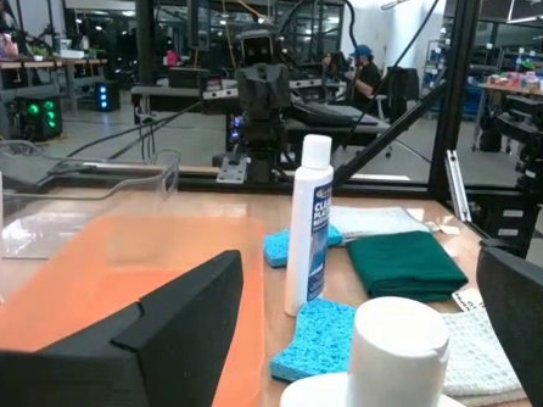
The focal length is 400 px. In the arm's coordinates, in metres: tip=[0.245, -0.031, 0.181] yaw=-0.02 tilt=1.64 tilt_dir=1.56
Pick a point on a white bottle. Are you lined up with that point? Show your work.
White bottle: pixel (397, 336)
Where the gripper would land, going straight down: (352, 311)
Error right in the picture ≈ 0.011 m
Error up in the picture ≈ -0.011 m
Picture right, in the arm's axes = (cos(yaw), sin(yaw)) = (cos(-0.02), sin(-0.02)) = (1.000, -0.020)
Picture up, in the arm's axes = (-sin(yaw), cos(yaw)) = (0.020, 1.000)
Move = error right × picture right + error up × picture up = 0.011 × (1.000, -0.020) + (-0.011) × (0.020, 1.000) = (0.011, -0.011) m
New position = tip + move = (0.245, -0.031) + (0.011, -0.011) = (0.256, -0.042) m
Length of the move = √(0.011² + (-0.011)²) = 0.016 m
Lined up (within 0.02 m)? 0.016 < 0.02, so yes
